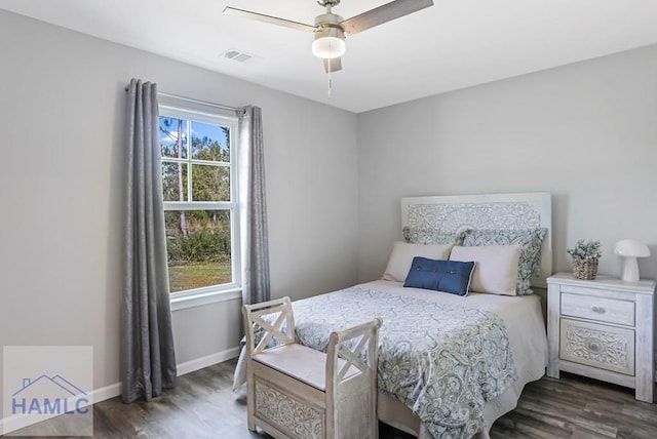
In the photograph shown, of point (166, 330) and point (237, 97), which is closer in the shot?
point (166, 330)

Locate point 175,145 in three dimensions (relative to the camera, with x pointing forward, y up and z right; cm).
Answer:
(323, 63, -129)

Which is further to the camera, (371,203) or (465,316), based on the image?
(371,203)

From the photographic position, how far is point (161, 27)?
2.56 metres

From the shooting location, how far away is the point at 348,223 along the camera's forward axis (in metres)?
4.71

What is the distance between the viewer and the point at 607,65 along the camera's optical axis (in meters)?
3.10

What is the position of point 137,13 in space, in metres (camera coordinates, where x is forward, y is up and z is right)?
(2.38, 1.28, -1.19)

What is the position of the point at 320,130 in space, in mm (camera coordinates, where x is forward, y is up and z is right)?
(4332, 1002, -87)

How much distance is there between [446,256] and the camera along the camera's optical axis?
348 centimetres

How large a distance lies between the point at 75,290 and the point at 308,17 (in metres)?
2.38

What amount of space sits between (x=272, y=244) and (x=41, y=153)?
6.50ft

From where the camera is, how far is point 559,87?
333 cm

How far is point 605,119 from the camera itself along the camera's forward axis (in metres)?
3.12

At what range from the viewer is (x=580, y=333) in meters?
2.92

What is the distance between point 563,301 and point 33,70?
13.3 feet

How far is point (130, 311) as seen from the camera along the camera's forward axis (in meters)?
2.70

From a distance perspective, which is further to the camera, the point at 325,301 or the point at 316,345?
the point at 325,301

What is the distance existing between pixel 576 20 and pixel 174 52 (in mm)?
2852

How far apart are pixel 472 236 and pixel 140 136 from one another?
2.92 meters

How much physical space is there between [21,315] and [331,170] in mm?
3079

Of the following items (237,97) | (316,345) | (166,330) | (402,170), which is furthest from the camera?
(402,170)

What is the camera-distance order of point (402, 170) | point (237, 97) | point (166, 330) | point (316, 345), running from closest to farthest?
point (316, 345), point (166, 330), point (237, 97), point (402, 170)

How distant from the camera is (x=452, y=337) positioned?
2125mm
